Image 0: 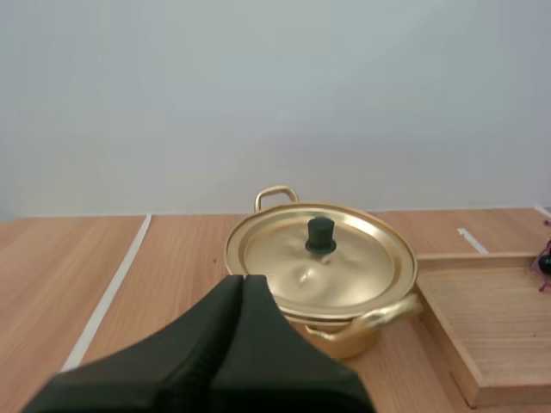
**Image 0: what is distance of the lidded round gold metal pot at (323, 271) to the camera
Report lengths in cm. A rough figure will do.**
approx. 27 centimeters

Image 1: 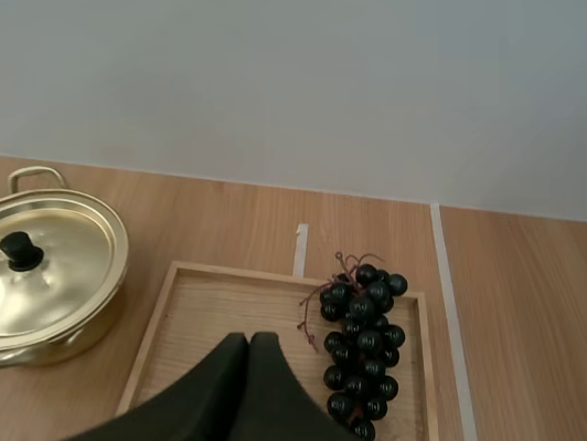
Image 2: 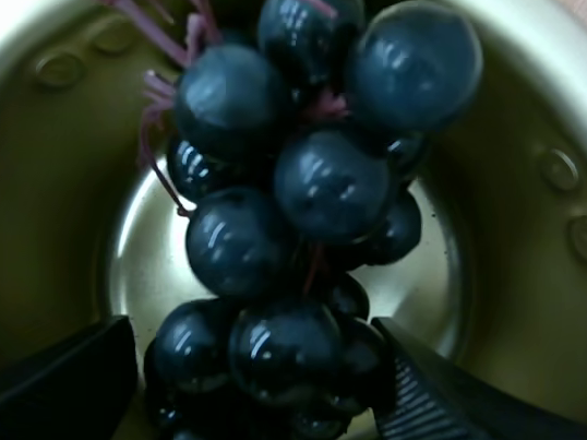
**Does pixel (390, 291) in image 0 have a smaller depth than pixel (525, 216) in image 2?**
no

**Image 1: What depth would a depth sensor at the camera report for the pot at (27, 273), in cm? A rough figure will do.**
approx. 36 centimeters

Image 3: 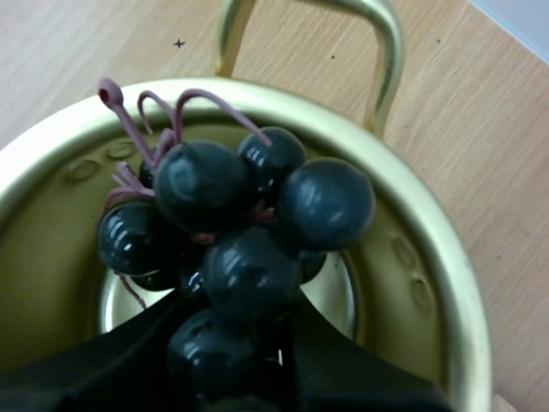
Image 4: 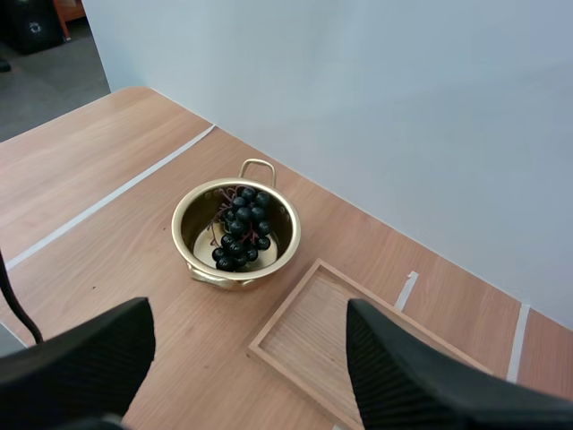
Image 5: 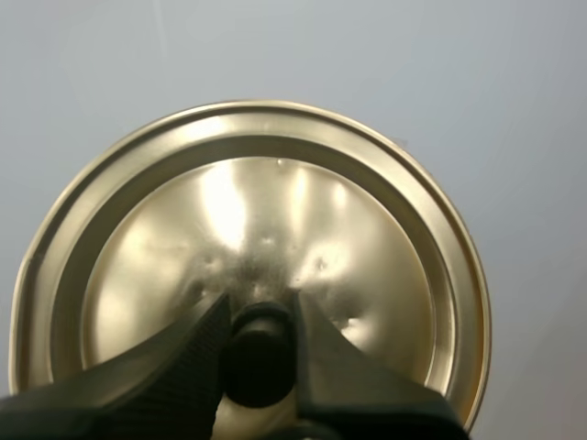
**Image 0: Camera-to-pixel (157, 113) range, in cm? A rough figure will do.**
approx. 43 centimeters

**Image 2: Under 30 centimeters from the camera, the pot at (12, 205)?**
yes

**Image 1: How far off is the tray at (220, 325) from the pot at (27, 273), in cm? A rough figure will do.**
approx. 17 centimeters

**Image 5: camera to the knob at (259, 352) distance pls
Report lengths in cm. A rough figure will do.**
approx. 11 centimeters

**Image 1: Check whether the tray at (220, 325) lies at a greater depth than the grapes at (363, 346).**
yes

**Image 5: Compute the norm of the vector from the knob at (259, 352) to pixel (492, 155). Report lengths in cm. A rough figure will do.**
approx. 33 centimeters

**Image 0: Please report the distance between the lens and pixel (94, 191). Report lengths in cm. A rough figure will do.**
approx. 48 centimeters

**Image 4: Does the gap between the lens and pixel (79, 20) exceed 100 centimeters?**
yes

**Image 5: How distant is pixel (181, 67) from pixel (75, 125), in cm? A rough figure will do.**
approx. 10 centimeters

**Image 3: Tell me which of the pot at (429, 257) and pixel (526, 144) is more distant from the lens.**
pixel (526, 144)

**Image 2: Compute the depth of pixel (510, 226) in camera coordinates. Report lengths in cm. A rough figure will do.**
approx. 11 centimeters

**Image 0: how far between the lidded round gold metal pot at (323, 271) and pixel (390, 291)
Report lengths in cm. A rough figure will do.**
approx. 5 centimeters

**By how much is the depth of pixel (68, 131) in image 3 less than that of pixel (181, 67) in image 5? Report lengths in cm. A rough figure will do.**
20 centimeters

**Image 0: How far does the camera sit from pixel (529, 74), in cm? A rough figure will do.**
approx. 44 centimeters

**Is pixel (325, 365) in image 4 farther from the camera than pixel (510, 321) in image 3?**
yes

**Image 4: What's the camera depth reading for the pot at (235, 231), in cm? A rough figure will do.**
approx. 46 centimeters

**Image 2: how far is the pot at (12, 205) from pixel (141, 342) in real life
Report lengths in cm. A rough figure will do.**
approx. 7 centimeters

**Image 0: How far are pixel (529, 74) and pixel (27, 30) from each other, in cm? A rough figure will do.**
approx. 62 centimeters

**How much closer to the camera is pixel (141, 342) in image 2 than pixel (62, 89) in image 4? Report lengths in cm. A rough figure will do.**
177 centimeters

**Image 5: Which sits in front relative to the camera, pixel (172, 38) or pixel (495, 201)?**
pixel (172, 38)

